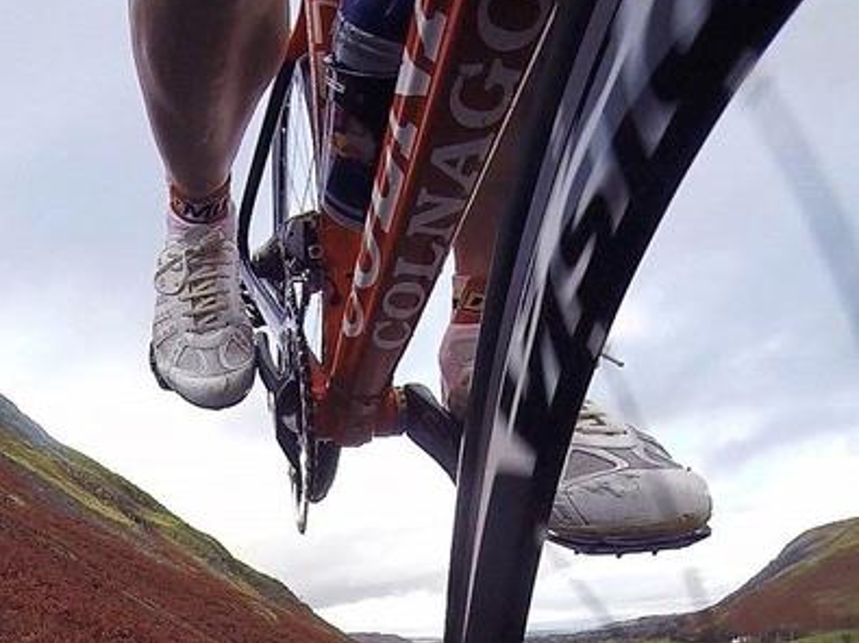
Before I do anything, I need to know how wide the white cycling shoe near 596,470 is. (Unit: metres)
0.103m
Please tell me the depth of the white cycling shoe near 596,470 as seen from the camera. (Unit: metres)
1.189m
